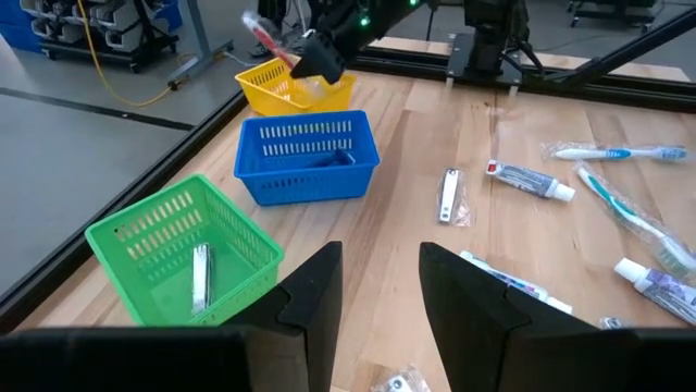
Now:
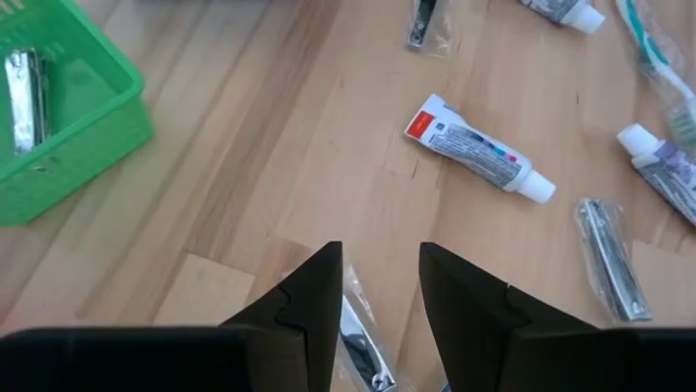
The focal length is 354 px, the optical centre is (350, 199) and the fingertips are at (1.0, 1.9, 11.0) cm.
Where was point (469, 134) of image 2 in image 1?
[495, 274]
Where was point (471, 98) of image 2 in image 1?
[492, 251]
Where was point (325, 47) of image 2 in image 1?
[384, 226]
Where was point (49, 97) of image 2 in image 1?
[213, 273]
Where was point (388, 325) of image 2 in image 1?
out of view
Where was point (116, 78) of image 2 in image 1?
[256, 258]
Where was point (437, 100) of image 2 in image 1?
[467, 254]
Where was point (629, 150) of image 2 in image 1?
[628, 279]
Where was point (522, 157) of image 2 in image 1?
[539, 287]
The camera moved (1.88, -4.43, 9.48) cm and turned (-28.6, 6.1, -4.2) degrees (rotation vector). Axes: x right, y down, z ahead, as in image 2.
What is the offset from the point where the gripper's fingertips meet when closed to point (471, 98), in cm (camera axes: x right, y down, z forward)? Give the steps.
Match in image 1: (492, 251)
Lens distortion: small, but the shift is too small to rely on once the turn is undone
Depth by eye ≈ 25.8 cm
Right of the camera = (x − centre x) × depth / focal length = (471 − 350) × 25.8 / 354 = 8.8 cm
Down from the camera = (y − centre y) × depth / focal length = (98 − 199) × 25.8 / 354 = -7.4 cm
From the fingertips = (right, down, depth) − fingertips = (8.8, -7.4, 25.8) − (1.0, 1.9, 11.0) = (7.8, -9.3, 14.8) cm
If I closed now, would that point be between the fingertips? no
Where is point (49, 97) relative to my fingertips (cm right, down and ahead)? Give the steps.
Match in image 1: (213, 273)
Lens distortion: small
Corrected for the turn = (213, 273) rotated by (28.6, -6.1, 4.2) degrees = (163, 78)
Shift in x = 163 − 49 = 114 px
Pixels from centre = 163 − 350 = -187 px
Depth = (focal length × move right − pixels from centre × move ahead) / shift = (354 × 1.88 − (-187) × 9.48) / 114 = (665.52 − (-1772.76)) / 114 = 2438.28 / 114 = 21.4 cm
Right of the camera ≈ -18.5 cm
Down from the camera ≈ -6.2 cm
From the fingertips = (right, down, depth) − fingertips = (-18.5, -6.2, 21.4) − (1.0, 1.9, 11.0) = (-19.5, -8.1, 10.4) cm
If I closed now, would that point be between the fingertips? no
